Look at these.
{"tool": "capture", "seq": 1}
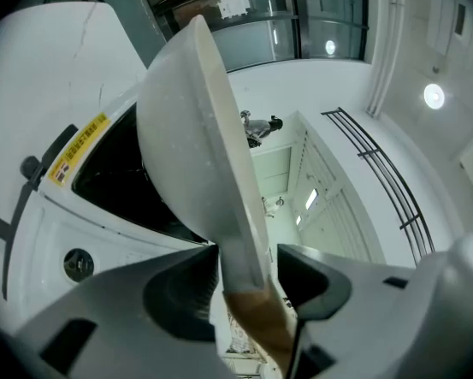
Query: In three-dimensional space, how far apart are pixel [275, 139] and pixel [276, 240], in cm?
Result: ~467 centimetres.
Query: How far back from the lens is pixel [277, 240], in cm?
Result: ~577 centimetres.
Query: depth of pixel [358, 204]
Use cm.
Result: ~146 centimetres.
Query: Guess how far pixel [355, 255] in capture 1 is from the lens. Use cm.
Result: ~188 centimetres.
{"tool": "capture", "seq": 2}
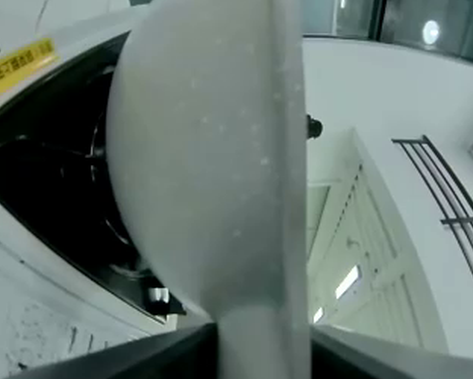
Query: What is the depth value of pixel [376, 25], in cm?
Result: ~221 centimetres.
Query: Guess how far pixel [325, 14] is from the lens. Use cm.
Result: ~226 centimetres.
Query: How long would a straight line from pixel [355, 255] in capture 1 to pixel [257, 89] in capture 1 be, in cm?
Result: ~400 centimetres.
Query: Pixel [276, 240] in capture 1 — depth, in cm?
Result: ~578 centimetres.
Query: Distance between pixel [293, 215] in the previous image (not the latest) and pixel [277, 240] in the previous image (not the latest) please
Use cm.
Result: ~148 centimetres.
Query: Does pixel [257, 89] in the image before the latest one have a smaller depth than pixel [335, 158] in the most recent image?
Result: Yep.
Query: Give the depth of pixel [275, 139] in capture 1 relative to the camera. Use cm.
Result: ~331 centimetres.
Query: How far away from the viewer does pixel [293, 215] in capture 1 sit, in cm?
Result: ~605 centimetres.
